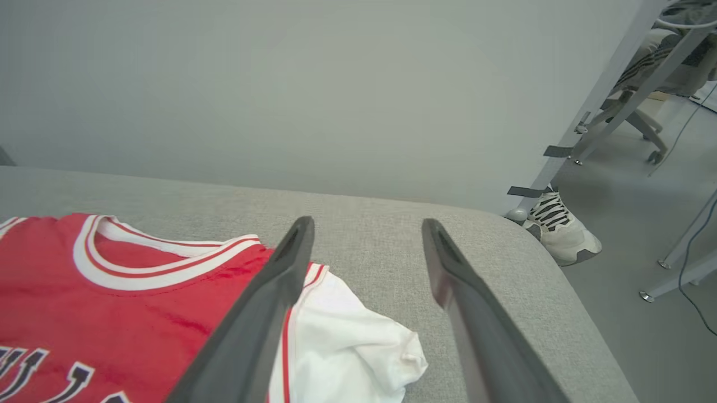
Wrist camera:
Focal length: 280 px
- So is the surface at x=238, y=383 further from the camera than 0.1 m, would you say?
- No
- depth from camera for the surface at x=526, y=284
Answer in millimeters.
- 276 mm
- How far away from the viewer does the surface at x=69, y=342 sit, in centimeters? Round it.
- 17 cm
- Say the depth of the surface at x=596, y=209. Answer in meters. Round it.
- 1.04 m
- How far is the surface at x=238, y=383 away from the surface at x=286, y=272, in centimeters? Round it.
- 3 cm
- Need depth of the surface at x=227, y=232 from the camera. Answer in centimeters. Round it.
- 28 cm
